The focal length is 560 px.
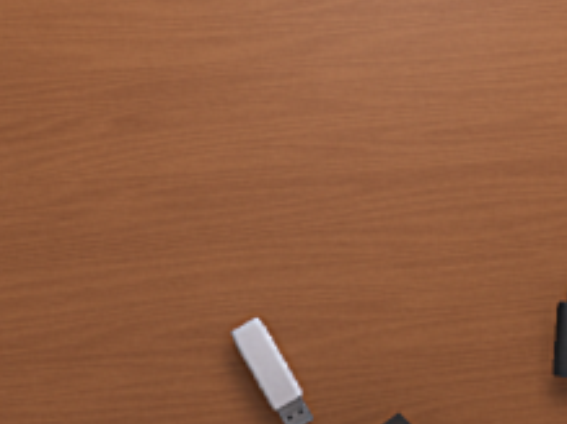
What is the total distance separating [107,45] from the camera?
26.5 cm

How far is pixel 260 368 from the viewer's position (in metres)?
0.23

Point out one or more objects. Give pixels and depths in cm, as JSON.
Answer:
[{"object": "plug", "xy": [273, 373], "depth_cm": 23.0}]

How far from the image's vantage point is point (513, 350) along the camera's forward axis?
9.40 inches

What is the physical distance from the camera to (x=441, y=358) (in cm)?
23.9

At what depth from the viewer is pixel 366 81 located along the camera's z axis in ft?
0.85
